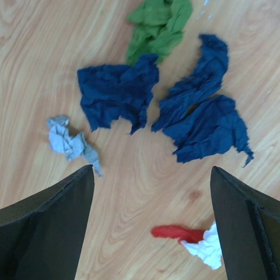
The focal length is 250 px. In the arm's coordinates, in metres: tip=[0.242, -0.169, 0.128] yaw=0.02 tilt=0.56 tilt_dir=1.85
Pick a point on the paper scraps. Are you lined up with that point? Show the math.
Paper scraps: pixel (118, 94)
Where the gripper would land: (168, 123)
Gap right in the image ≈ -0.048 m
Gap up in the image ≈ 0.027 m
Image right, in the arm's axes = (cos(yaw), sin(yaw)) = (cos(0.02), sin(0.02)) = (1.000, 0.020)
Image up, in the arm's axes = (-sin(yaw), cos(yaw)) = (-0.020, 1.000)
Move = gap right × image right + gap up × image up = -0.048 × (1.000, 0.020) + 0.027 × (-0.020, 1.000) = (-0.049, 0.026) m
Goal = tip + move = (0.242, -0.169) + (-0.049, 0.026) = (0.193, -0.143) m
Distance to move = √((-0.049)² + 0.026²) = 0.055 m
Lined up (within 0.02 m)? 0.055 ≥ 0.02, so no
